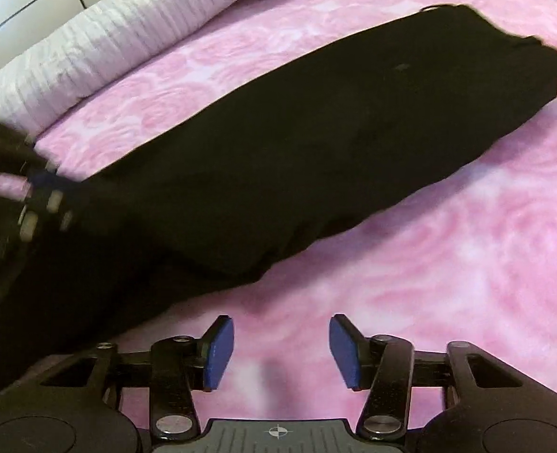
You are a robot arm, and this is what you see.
> the depth at pixel 369,318?
Options: 18.8 centimeters | 8.9 centimeters
18.8 centimeters
> What's the distance to the pink rose-patterned bed located at 492,241 from the camera position?
Options: 33.7 centimeters | 58.2 centimeters | 19.5 centimeters | 11.3 centimeters
19.5 centimeters
> the depth at the black trousers located at 279,156?
Options: 24.9 centimeters | 41.2 centimeters
24.9 centimeters
> What depth does the camera see pixel 521,244 at?
Options: 10.0 centimeters | 18.8 centimeters
18.8 centimeters
> I'd like the distance from the camera to pixel 451,305.
Options: 27.0 centimeters | 17.9 centimeters
17.9 centimeters
